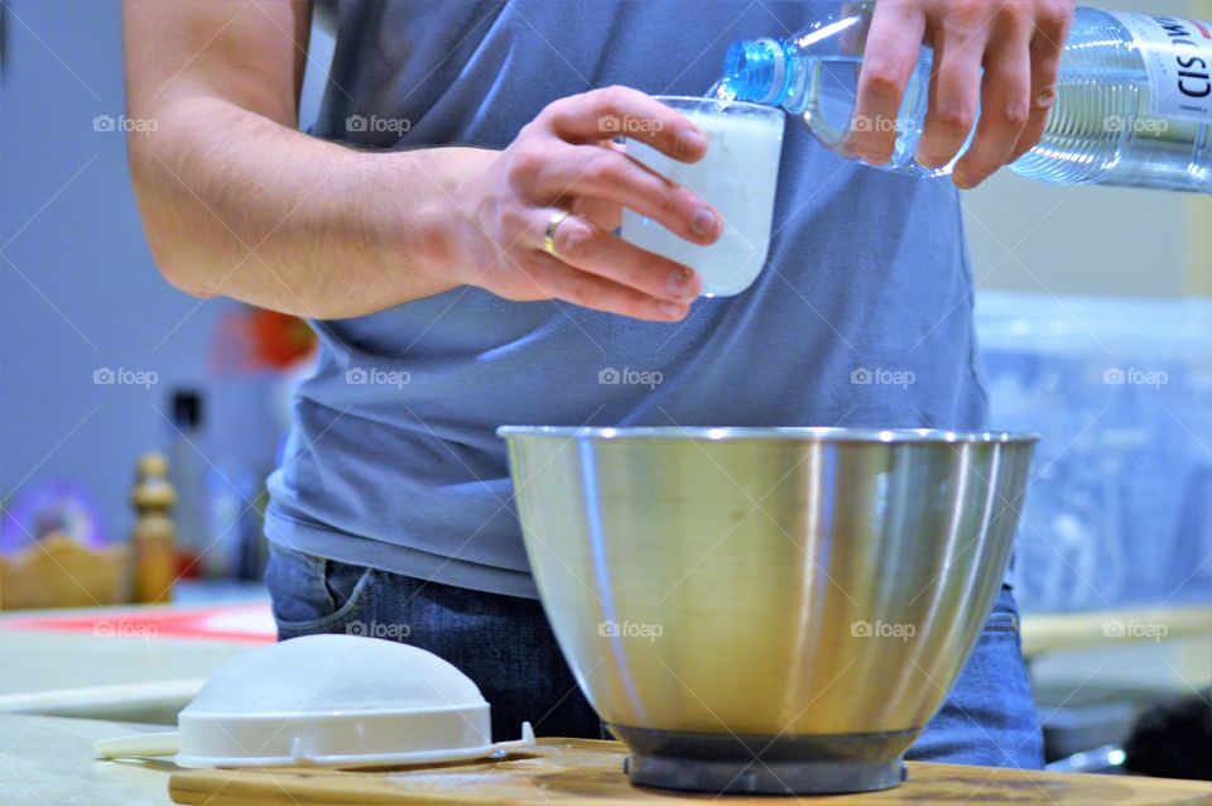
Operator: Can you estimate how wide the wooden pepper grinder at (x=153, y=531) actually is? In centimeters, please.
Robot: 4.8 cm
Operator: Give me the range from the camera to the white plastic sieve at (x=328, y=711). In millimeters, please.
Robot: 1015 mm
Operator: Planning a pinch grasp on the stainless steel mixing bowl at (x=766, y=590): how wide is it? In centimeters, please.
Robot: 18.7 cm
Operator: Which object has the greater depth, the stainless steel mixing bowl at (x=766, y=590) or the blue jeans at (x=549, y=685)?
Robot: The blue jeans
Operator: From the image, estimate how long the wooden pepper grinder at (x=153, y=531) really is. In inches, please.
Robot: 6.3 in
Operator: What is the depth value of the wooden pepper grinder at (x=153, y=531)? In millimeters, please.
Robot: 2479 mm
